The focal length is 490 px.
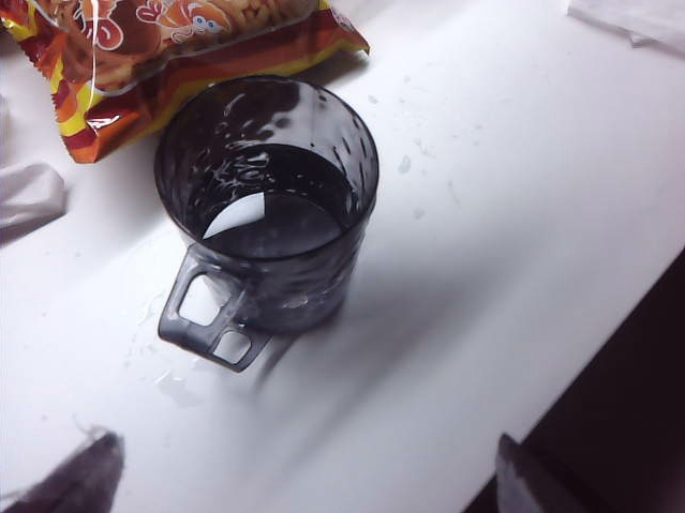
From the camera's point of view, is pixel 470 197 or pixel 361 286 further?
pixel 470 197

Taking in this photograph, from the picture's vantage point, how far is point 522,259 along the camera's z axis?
26.8cm

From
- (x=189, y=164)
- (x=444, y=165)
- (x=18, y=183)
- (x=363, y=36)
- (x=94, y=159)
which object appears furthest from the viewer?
(x=363, y=36)

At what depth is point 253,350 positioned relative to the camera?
0.745ft

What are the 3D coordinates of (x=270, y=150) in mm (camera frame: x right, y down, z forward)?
(-31, -46, 211)

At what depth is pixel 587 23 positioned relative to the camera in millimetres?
350

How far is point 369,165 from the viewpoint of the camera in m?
0.177

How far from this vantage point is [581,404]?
0.237 meters

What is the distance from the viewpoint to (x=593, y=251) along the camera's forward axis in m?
0.274

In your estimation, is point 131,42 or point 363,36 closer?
point 131,42

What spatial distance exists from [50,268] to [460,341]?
208 mm

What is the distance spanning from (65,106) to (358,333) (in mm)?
177

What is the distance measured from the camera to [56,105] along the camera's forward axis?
24.0cm

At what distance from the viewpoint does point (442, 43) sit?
33.1 cm

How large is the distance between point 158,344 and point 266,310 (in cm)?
7.1

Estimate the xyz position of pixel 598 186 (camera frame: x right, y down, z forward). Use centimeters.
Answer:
(15.4, -4.2, 29.2)

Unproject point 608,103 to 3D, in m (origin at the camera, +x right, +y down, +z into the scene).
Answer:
(0.176, -0.101, 0.320)

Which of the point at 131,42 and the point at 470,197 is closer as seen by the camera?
the point at 131,42

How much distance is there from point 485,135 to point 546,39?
10.2 centimetres

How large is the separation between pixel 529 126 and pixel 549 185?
4.4 centimetres

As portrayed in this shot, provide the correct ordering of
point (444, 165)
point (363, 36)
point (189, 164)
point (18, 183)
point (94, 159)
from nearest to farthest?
point (189, 164), point (94, 159), point (18, 183), point (444, 165), point (363, 36)

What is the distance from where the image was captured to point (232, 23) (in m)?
0.249
